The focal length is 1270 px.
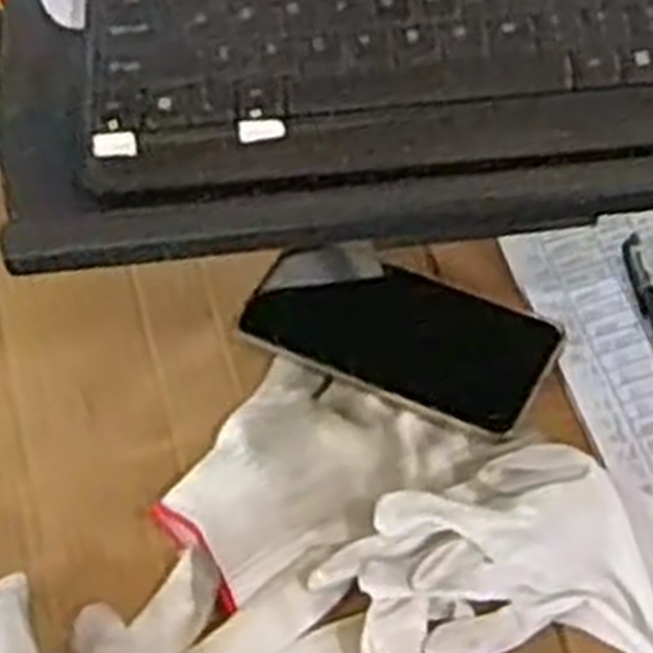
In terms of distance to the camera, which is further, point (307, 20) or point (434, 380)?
point (434, 380)

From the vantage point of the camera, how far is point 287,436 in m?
0.655

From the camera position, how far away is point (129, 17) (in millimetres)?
546

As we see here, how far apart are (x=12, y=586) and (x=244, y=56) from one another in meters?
0.286

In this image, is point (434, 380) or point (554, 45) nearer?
point (554, 45)

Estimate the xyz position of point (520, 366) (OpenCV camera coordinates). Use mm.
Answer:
(102, 21, 658)

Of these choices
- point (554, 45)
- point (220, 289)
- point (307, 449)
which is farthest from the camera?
point (220, 289)

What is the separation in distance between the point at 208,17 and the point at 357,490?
0.240m

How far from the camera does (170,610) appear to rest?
2.039 ft

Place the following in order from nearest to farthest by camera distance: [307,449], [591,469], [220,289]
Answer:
[591,469] → [307,449] → [220,289]

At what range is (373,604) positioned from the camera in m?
0.583

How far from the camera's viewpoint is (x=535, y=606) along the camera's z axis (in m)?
0.586

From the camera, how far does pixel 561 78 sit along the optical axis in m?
0.503

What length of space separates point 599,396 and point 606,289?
6.4 cm

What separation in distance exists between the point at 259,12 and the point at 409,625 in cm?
27.8

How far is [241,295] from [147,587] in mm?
172

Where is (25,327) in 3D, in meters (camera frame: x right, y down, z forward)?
(-0.166, 0.001, 0.725)

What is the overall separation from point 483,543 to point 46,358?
0.275 m

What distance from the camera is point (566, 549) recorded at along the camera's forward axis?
1.908ft

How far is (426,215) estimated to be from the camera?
51.3 cm

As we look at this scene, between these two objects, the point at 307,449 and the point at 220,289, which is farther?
the point at 220,289

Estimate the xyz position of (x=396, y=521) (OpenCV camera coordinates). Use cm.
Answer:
(3.3, 9.3, 59.5)

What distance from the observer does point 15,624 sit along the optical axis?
601mm
